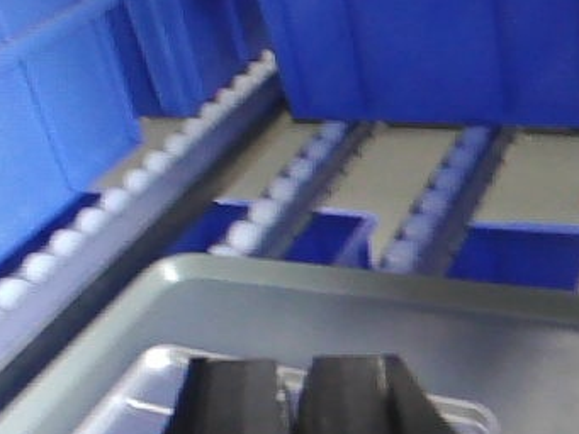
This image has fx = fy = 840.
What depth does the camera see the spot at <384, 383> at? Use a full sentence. The spot at <384, 383> appears at a camera distance of 10.8 centimeters.
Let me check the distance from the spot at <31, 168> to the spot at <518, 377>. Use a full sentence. In the real scene, the spot at <31, 168> and the spot at <518, 377> are separated by 45.4 centimeters, point to point.
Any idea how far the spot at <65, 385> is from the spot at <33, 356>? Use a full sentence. The spot at <33, 356> lies at a distance from the spot at <65, 385> of about 6.3 centimeters.
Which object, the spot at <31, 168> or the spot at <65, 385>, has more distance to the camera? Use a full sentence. In this photo, of the spot at <31, 168> and the spot at <65, 385>, the more distant one is the spot at <31, 168>.
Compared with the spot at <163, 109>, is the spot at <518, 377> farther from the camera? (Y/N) N
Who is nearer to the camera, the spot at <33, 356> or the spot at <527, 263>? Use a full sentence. For the spot at <33, 356> versus the spot at <527, 263>, closer to the camera is the spot at <33, 356>.
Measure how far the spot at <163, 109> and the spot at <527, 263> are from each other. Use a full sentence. Measured in 3D, the distance from the spot at <163, 109> to the spot at <527, 263> is 62.6 centimeters.
